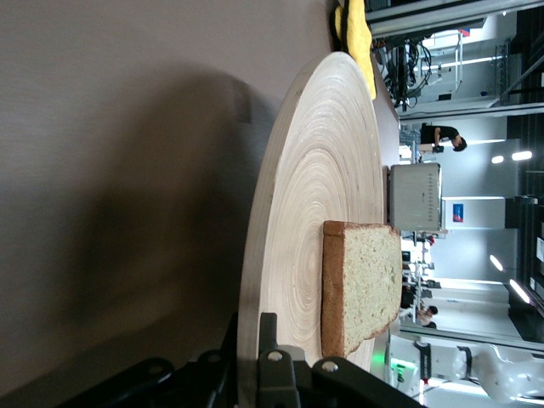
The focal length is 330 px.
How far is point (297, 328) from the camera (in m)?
0.223
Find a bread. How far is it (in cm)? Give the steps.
Position in the image: (361, 254)
Opposite edges: (360, 343), (363, 225)
Size in the image = √((363 − 360)² + (343 − 225)²) = 118 px
Actual size ≈ 10.2 cm
Distance = focal length × actual size ÷ size in the image = 330 × 10.2 ÷ 118 = 28.5 cm
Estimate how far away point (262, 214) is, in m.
0.122
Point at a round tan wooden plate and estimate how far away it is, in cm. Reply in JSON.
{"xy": [320, 174], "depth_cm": 24.2}
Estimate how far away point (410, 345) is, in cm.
118.8
